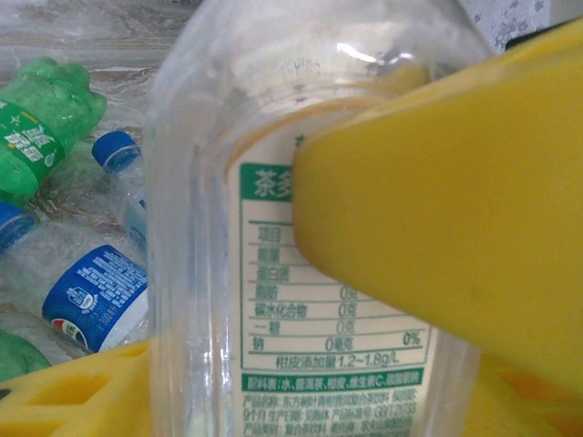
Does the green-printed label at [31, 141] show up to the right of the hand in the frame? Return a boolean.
False

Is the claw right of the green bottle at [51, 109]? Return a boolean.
True

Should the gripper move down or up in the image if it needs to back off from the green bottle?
down

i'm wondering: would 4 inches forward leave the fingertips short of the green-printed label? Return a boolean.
True

